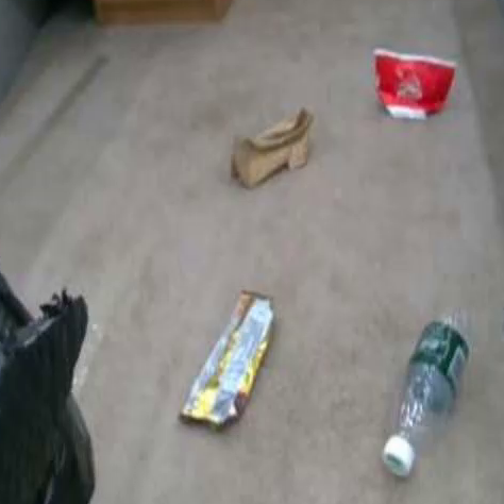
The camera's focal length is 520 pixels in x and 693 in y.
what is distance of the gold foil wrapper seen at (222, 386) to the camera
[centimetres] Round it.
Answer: 66 cm
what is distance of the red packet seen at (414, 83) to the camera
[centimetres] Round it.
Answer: 107 cm
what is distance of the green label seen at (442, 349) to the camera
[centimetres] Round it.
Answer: 59 cm
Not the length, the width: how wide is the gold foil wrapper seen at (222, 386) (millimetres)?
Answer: 70 mm
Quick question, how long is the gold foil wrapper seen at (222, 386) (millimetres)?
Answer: 181 mm
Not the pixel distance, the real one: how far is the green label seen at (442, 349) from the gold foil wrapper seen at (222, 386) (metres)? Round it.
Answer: 0.27 m
